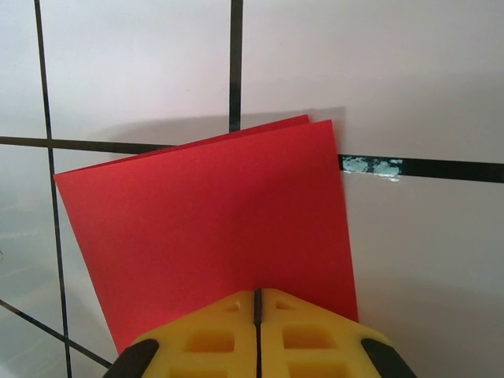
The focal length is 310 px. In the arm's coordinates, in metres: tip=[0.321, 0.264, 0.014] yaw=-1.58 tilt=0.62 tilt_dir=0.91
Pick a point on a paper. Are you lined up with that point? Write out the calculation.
Paper: at (212, 213)
Going straight down, the gripper lands at: (263, 303)
Gap right in the picture ≈ -0.012 m
Gap up in the picture ≈ 0.029 m
Picture right, in the arm's axes = (cos(yaw), sin(yaw)) = (cos(-1.58), sin(-1.58)) = (-0.009, -1.000)
Picture up, in the arm's axes = (-sin(yaw), cos(yaw)) = (1.000, -0.009)
Move = gap right · picture right + gap up · picture up = -0.012 · (-0.009, -1.000) + 0.029 · (1.000, -0.009) = (0.029, 0.012) m
Goal = tip + move = (0.321, 0.264) + (0.029, 0.012) = (0.350, 0.276) m
Distance to move = √(0.029² + 0.012²) = 0.031 m
Lined up (within 0.02 m)? 0.031 ≥ 0.02, so no
